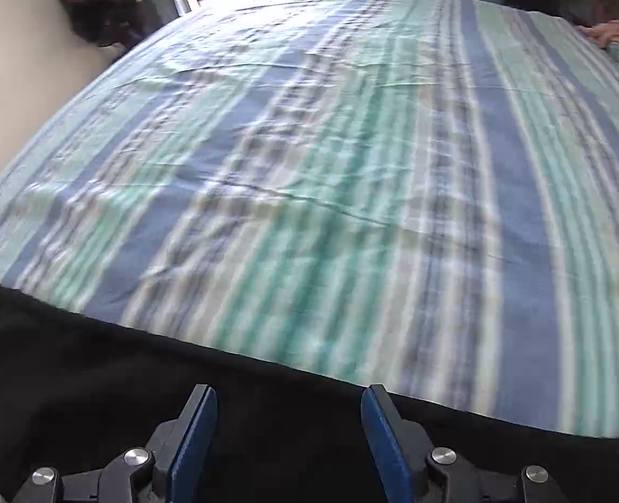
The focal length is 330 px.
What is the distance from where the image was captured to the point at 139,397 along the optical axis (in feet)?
0.60

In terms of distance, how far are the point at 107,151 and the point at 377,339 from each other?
453 mm

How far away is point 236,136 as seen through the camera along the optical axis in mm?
362

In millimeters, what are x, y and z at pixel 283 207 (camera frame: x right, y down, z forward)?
(-22, -37, 280)

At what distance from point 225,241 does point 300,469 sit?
0.592 feet

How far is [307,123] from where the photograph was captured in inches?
14.16

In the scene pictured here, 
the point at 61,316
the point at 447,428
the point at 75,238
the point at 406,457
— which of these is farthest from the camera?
the point at 75,238

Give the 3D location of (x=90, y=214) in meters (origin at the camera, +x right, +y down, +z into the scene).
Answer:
(-0.251, -0.054, 0.324)

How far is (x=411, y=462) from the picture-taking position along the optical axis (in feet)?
0.22

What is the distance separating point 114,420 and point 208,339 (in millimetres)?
89

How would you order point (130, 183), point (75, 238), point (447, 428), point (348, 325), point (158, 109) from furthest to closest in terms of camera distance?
point (158, 109) > point (130, 183) > point (75, 238) > point (348, 325) > point (447, 428)

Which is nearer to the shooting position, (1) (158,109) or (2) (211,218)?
(2) (211,218)

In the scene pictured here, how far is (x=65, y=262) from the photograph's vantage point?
0.930 ft

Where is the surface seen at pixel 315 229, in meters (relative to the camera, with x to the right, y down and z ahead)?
(0.005, -0.017, 0.262)

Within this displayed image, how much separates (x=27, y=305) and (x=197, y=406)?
1.005 feet

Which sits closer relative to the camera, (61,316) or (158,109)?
(61,316)

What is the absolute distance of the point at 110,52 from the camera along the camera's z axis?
1870 mm

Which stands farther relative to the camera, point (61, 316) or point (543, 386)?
point (61, 316)

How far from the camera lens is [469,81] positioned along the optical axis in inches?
15.81

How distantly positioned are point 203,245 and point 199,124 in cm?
22.0

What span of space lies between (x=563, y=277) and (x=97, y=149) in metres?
0.60

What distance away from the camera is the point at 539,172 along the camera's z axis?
27.8cm

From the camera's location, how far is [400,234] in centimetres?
25.1
